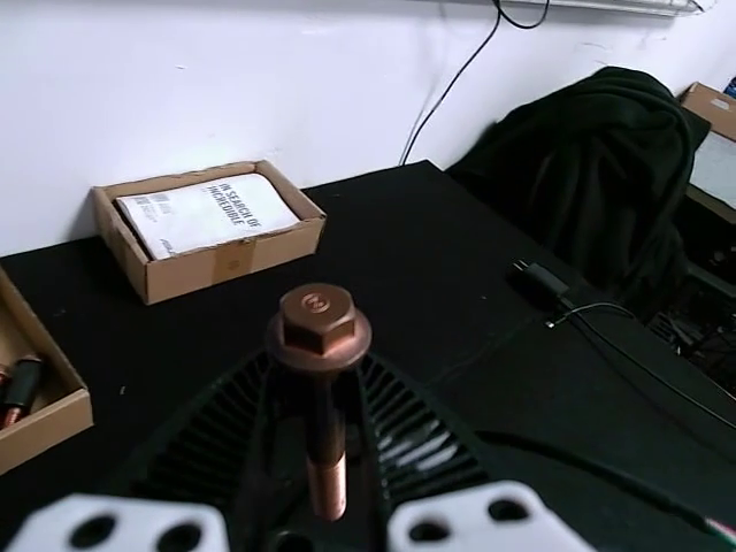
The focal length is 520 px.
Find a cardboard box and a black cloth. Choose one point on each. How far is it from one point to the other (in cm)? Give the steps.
Cardboard box: at (159, 281), depth ~ 40.3 cm
Black cloth: at (587, 166), depth ~ 68.8 cm
Gap in the image plane ~ 47.5 cm
Depth gap = 68.8 - 40.3 = 28.5 cm
Straight-line distance = sqrt(gap in the image plane**2 + depth gap**2) = sqrt(47.5**2 + 28.5**2) = 55.4 cm
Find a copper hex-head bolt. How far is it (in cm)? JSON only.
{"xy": [317, 336], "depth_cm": 10.7}
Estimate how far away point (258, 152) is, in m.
0.517
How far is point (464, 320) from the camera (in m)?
0.507
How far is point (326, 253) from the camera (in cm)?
51.7
